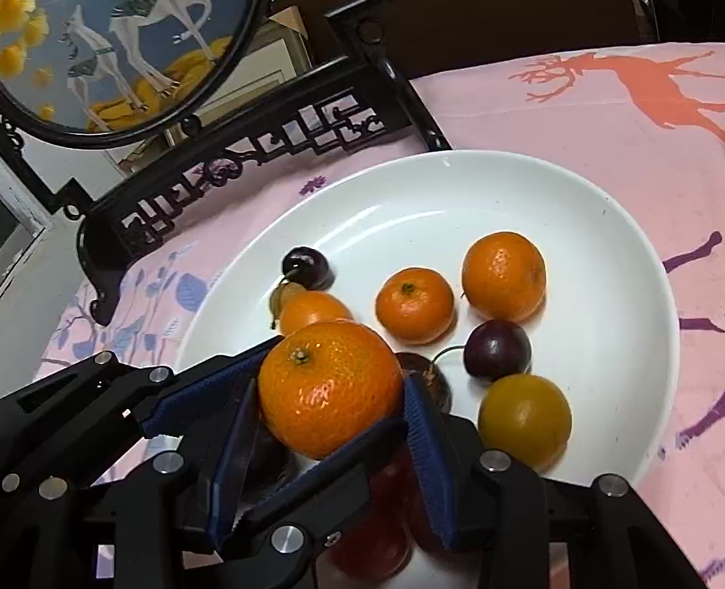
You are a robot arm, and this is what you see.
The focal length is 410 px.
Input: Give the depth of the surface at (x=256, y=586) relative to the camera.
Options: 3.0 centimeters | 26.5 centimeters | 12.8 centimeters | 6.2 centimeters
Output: 6.2 centimeters
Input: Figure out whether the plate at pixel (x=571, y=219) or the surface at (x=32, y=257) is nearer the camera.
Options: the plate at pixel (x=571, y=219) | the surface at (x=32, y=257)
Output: the plate at pixel (x=571, y=219)
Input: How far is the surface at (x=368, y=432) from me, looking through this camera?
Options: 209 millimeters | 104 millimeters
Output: 104 millimeters
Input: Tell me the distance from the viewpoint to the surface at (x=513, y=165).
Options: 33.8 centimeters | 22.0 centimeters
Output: 22.0 centimeters
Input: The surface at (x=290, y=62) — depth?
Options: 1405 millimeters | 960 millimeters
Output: 960 millimeters
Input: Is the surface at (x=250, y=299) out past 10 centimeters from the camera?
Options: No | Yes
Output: Yes
